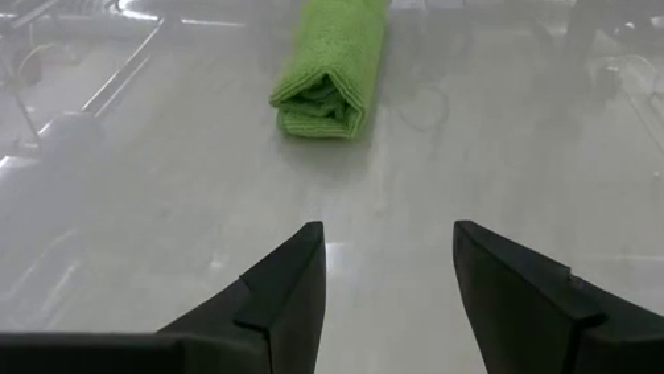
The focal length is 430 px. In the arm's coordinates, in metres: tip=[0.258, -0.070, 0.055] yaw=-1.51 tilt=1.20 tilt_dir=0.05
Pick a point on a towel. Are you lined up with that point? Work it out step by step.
Towel: at (322, 95)
Going straight down, the gripper lands at: (369, 364)
Gap right in the picture ≈ -0.023 m
Gap up in the picture ≈ 0.142 m
Picture right, in the arm's axes = (cos(yaw), sin(yaw)) = (cos(-1.51), sin(-1.51)) = (0.061, -0.998)
Picture up, in the arm's axes = (-sin(yaw), cos(yaw)) = (0.998, 0.061)
Move = gap right × picture right + gap up × picture up = -0.023 × (0.061, -0.998) + 0.142 × (0.998, 0.061) = (0.140, 0.032) m
Target = tip + move = (0.258, -0.070) + (0.140, 0.032) = (0.398, -0.038) m
Distance to move = √(0.140² + 0.032²) = 0.144 m
Lined up (within 0.02 m)? 0.144 ≥ 0.02, so no
